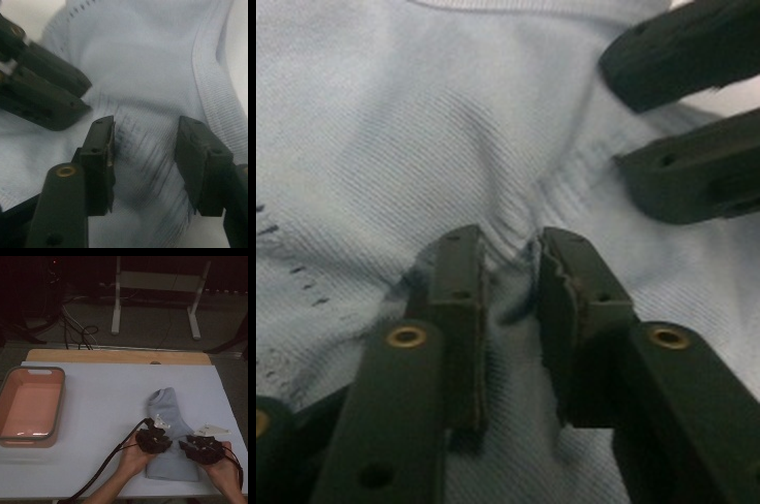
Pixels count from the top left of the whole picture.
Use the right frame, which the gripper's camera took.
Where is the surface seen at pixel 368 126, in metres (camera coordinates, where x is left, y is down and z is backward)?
(0.030, -0.027, -0.095)

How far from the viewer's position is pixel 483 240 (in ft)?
0.326

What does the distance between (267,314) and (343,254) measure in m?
0.017

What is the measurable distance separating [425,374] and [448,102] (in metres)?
0.066

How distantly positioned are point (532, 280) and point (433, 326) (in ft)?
0.116

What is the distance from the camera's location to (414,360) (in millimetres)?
62

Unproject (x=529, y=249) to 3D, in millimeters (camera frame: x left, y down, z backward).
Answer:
(-5, -1, -102)

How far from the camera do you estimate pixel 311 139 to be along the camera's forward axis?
8.9 centimetres

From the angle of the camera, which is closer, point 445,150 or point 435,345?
point 435,345

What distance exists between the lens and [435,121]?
0.101m

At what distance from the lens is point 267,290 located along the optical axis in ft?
0.263

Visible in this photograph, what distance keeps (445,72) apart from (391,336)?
67mm

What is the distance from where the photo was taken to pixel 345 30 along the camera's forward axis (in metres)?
0.100

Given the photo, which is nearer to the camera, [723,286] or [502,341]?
[502,341]

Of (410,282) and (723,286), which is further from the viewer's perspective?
(723,286)

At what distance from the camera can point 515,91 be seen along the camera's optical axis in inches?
4.42

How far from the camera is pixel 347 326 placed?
8.4cm
